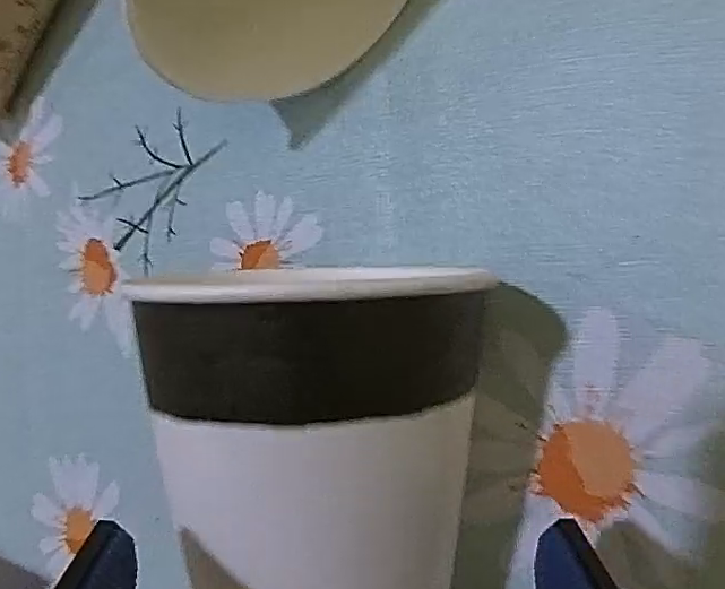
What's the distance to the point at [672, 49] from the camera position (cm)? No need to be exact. About 14 cm.
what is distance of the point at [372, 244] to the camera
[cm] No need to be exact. Looks like 18 cm.
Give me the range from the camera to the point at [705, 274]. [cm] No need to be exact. Depth: 13 cm.
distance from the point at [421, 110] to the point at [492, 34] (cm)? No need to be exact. Around 3 cm, point to point.
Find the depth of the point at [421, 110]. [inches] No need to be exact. That's 7 in.
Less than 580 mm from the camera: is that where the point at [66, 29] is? Yes
